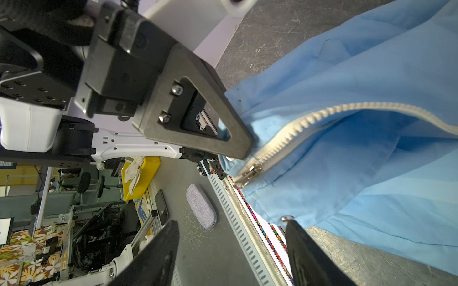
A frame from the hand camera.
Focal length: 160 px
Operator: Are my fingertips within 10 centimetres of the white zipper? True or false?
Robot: True
